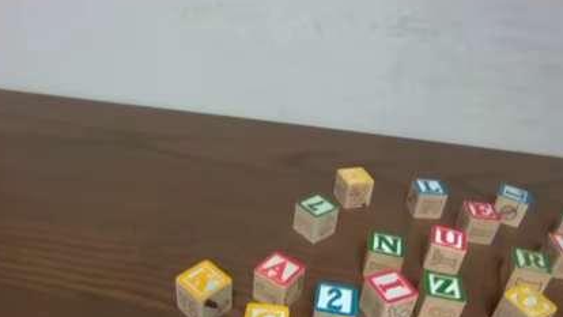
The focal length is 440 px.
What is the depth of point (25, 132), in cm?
53.3
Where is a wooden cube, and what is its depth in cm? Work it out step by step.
Pixel: (278, 275)
Edges: (253, 275), (304, 281)
Span in the image = √((304 - 253)² + (281 - 275)²) = 51 px
Physical span ≈ 4.0 cm
Depth = focal length · physical span / span in the image = 440 · 4.0 / 51 = 34.5 cm
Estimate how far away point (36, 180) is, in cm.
45.4
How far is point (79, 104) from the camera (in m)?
0.611
